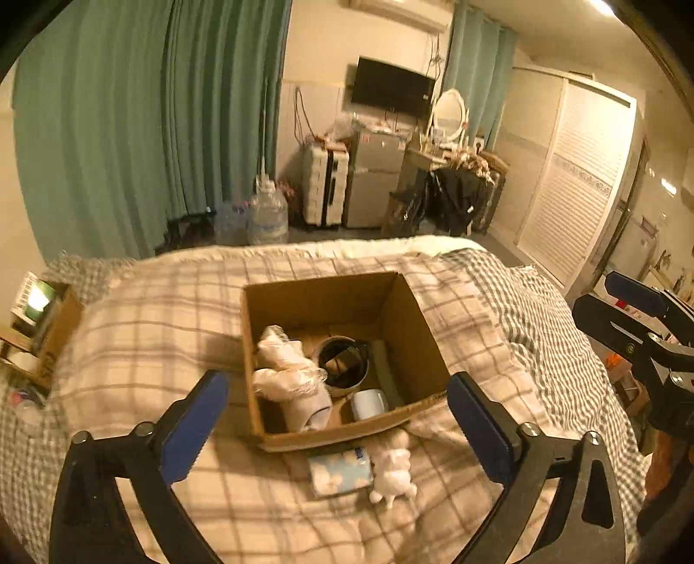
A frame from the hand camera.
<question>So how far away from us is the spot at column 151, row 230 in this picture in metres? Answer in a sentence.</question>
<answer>Measured from the camera, the spot at column 151, row 230 is 1.28 m away.</answer>
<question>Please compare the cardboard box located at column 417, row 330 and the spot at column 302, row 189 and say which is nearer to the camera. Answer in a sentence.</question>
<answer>Between the cardboard box located at column 417, row 330 and the spot at column 302, row 189, the one that comes first in depth is the cardboard box located at column 417, row 330.</answer>
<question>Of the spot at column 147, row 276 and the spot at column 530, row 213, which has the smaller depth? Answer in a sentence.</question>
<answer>Of the spot at column 530, row 213 and the spot at column 147, row 276, the one nearer the lens is the spot at column 147, row 276.</answer>
